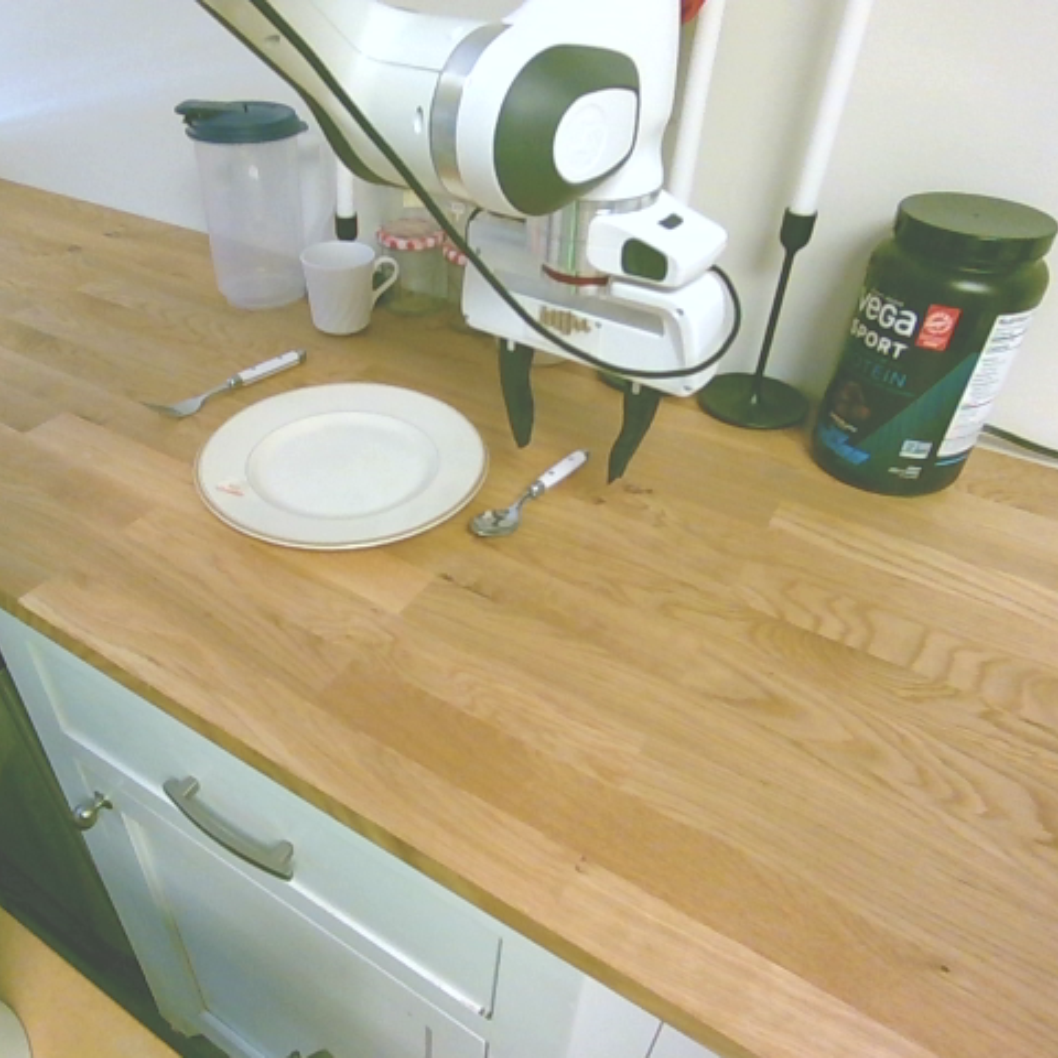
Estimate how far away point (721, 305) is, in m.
0.559
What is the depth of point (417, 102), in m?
0.464
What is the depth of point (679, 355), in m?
0.568
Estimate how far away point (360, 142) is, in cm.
50.6
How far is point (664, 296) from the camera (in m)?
0.544
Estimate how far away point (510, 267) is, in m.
0.625
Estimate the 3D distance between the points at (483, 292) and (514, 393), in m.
0.085
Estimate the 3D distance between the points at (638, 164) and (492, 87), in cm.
13.1
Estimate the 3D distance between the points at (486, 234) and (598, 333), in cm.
10.9
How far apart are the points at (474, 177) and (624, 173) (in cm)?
11.4
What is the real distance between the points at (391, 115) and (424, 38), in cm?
4.1
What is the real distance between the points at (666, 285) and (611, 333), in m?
0.060
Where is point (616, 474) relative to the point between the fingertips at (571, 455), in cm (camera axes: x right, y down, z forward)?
2.8, 1.8, -3.5
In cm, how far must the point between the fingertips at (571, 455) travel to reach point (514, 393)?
6.8
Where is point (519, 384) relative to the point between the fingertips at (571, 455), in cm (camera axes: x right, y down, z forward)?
-4.4, -5.4, -1.8
